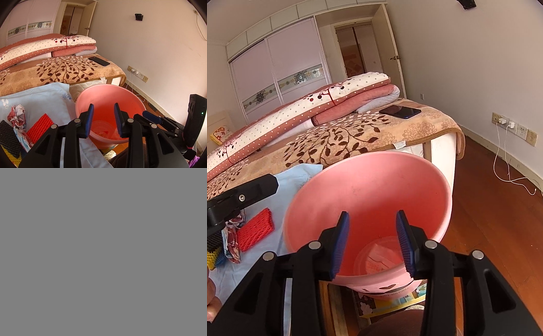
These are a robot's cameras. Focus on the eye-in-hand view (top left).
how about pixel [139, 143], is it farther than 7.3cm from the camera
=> No
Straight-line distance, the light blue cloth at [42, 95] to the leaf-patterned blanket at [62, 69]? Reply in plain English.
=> My estimate is 18.8cm.
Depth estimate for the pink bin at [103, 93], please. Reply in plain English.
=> Somewhere near 31.9cm.
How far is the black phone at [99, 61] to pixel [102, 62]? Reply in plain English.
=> Looks like 2.0cm.
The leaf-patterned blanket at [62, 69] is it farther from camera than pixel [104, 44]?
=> No
